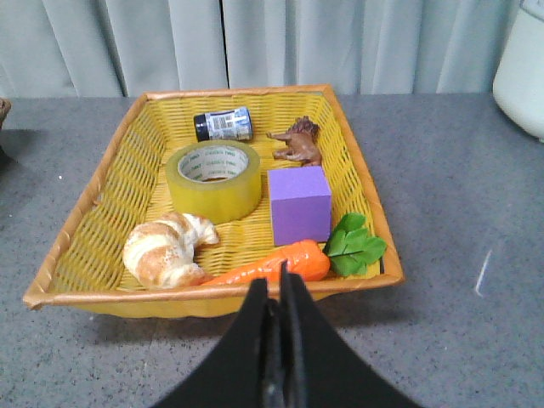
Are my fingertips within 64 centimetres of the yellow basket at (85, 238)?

Yes.

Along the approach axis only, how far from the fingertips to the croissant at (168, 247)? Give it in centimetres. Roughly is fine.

Around 24 centimetres.

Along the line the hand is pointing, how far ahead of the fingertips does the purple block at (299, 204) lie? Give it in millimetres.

Around 284 millimetres.

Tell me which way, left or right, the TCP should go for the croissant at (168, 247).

Left.

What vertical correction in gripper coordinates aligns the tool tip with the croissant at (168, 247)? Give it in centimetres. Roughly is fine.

11 centimetres down.

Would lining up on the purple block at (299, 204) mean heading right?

Yes.

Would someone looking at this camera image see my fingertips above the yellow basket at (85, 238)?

No.

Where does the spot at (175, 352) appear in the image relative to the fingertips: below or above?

Below.

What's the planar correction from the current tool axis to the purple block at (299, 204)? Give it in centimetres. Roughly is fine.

2 centimetres to the right and 8 centimetres down.

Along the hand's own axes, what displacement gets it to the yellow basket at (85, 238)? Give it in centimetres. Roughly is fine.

18 centimetres to the left, 11 centimetres down and 26 centimetres forward.

